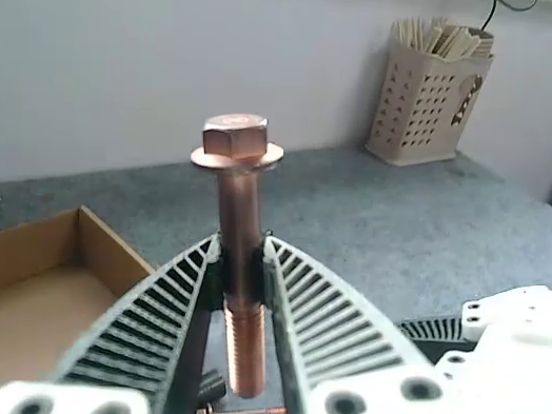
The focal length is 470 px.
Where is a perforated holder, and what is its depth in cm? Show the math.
Pixel: (430, 93)
Edges: (414, 164), (440, 57)
Span in the image = sqrt((440 - 414)^2 + (164 - 57)^2) = 110 px
True span ≈ 16.2 cm
Depth = focal length * true span / span in the image = 470 * 16.2 / 110 = 69.2 cm
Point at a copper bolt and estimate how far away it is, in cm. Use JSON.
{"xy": [238, 152], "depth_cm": 11.2}
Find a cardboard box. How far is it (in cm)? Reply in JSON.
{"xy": [11, 296], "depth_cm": 35.3}
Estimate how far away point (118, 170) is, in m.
0.54
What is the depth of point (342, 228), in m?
0.52
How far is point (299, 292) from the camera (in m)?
0.10
